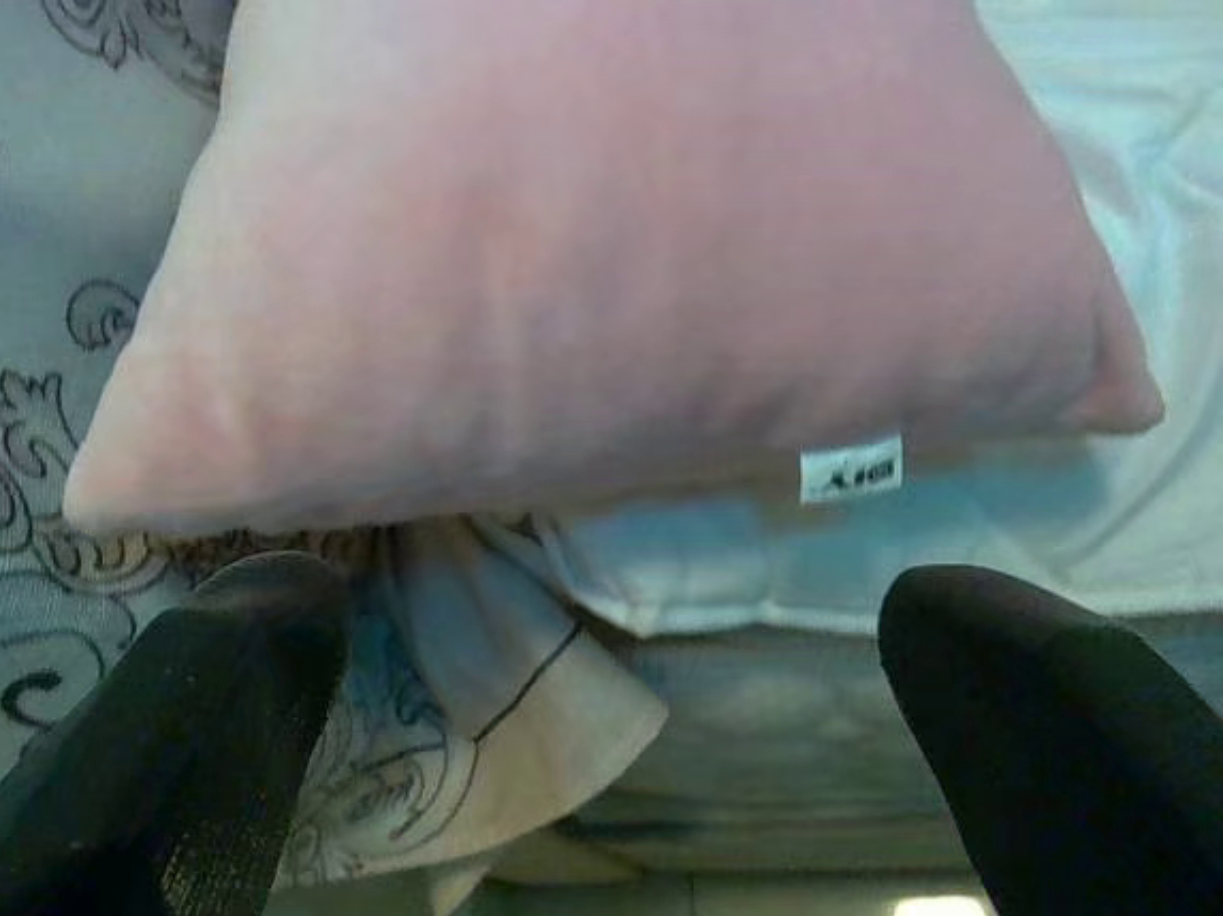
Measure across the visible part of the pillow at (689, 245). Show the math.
Real span ≈ 24.4 cm
Endpoints: (159, 269), (1091, 228)
Apparent span = √((1091 − 159)² + (269 − 228)²) = 933 px
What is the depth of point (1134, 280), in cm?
29.5
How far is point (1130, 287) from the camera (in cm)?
29.5
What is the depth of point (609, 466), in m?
0.240
